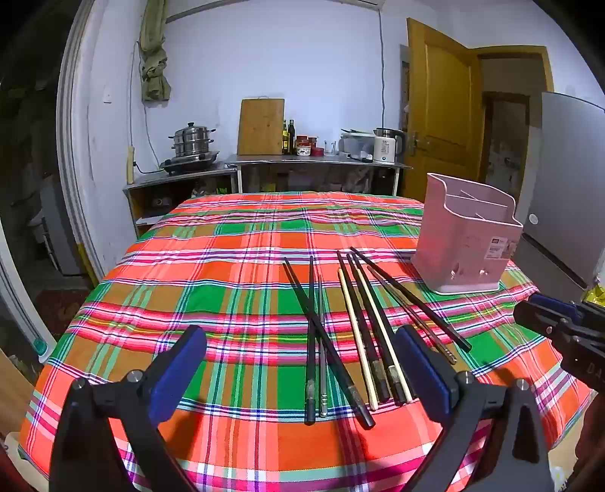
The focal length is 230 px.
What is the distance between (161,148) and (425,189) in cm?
202.7

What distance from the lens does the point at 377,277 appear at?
0.296 meters

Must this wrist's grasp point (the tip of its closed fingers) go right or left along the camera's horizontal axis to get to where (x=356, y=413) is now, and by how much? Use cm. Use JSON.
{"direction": "right", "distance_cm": 4.4}

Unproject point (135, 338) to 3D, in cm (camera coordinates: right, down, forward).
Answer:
(-17.0, 8.2, 18.9)

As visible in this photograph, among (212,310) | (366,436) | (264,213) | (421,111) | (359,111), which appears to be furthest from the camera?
(359,111)

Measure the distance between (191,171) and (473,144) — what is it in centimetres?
215.2

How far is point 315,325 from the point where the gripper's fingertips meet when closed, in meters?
0.102

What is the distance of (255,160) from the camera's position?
1.258m

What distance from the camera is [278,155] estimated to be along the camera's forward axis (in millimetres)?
1466

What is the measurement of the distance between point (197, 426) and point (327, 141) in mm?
1788

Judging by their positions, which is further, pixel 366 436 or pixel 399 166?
pixel 399 166

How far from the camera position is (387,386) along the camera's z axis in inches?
6.41

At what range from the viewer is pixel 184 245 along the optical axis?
357 millimetres

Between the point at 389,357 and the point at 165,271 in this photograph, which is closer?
the point at 389,357

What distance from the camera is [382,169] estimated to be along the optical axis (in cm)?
158.1

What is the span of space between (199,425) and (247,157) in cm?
151.5

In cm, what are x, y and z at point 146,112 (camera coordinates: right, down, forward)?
(-108.0, -104.4, 113.1)

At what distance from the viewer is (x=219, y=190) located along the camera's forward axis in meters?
1.275

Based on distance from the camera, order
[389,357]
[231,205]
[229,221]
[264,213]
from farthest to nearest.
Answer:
[231,205], [264,213], [229,221], [389,357]

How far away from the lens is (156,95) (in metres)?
1.109

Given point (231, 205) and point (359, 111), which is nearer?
point (231, 205)

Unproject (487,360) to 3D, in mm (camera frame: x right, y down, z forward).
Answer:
(194, 103, 164)

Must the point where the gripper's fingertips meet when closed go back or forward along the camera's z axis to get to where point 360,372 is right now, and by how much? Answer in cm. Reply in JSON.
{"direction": "forward", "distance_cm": 4.9}

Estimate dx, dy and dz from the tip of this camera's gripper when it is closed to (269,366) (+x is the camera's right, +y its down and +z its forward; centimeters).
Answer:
(-2.6, 5.7, 5.5)

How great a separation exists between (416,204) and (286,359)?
0.642 m

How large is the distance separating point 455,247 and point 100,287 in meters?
0.484

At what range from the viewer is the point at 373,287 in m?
0.283
